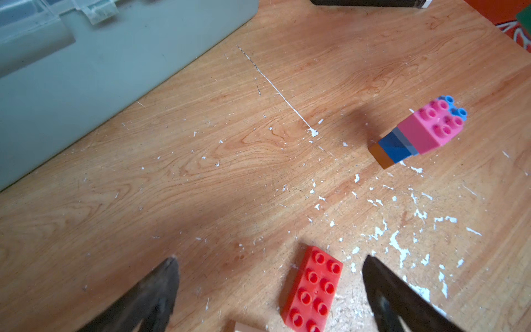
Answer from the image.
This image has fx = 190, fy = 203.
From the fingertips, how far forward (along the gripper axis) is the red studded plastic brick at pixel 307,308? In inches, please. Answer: 1.1 inches.
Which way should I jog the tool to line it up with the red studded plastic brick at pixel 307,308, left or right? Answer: Right.
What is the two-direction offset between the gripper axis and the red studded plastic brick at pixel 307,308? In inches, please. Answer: Right 1.3 inches, then down 3.6 inches.
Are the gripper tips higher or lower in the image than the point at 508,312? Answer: Higher.
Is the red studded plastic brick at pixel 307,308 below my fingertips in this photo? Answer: Yes.
